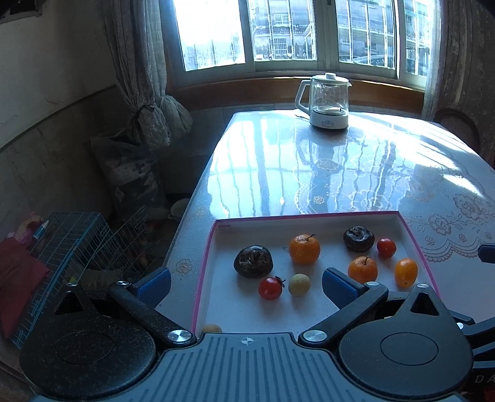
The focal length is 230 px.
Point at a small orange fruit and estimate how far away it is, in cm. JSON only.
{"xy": [303, 247], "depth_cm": 28.6}
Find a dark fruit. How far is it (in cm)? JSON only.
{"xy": [253, 261], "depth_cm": 28.4}
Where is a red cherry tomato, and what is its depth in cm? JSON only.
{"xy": [385, 246], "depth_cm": 28.1}
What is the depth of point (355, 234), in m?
0.30
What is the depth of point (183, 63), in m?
1.14
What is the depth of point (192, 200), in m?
0.45
